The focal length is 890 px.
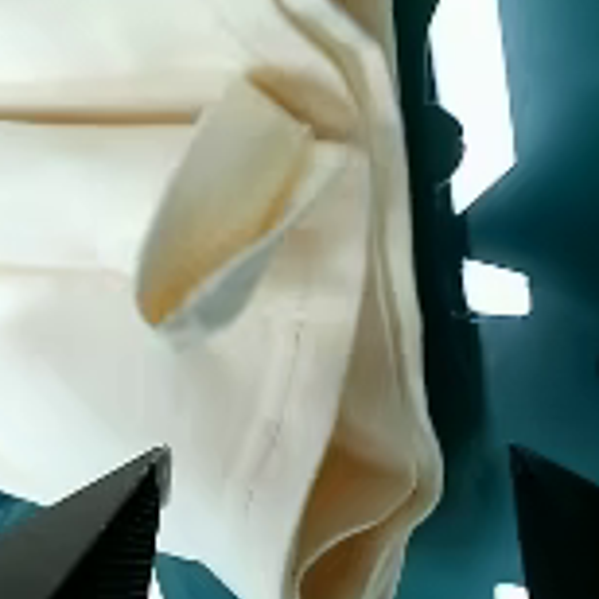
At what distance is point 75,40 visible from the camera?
0.190 metres

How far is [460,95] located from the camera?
6.51 inches

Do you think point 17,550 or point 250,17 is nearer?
point 17,550

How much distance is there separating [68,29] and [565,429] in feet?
0.432

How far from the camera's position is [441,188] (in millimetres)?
174

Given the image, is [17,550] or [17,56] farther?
[17,56]

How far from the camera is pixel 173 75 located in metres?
0.183

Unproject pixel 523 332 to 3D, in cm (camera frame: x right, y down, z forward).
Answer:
(4.4, 0.7, 17.6)

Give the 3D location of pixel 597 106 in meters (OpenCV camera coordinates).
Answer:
(0.051, -0.033, 0.154)

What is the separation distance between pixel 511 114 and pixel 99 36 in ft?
0.280

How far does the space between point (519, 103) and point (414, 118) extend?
2.0 cm

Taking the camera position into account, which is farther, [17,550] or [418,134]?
[418,134]

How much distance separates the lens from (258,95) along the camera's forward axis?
0.563 ft

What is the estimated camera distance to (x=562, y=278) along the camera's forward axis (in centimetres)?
16.8

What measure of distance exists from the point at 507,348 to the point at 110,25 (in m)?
0.103

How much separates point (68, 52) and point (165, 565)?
0.159 meters

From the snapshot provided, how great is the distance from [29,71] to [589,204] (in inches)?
4.86

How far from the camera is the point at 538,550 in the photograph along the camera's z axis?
0.147 meters

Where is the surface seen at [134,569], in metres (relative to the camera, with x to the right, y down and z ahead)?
(-0.028, 0.045, 0.146)

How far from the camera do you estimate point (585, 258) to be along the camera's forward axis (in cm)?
16.5

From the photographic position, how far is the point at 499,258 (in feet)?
0.568
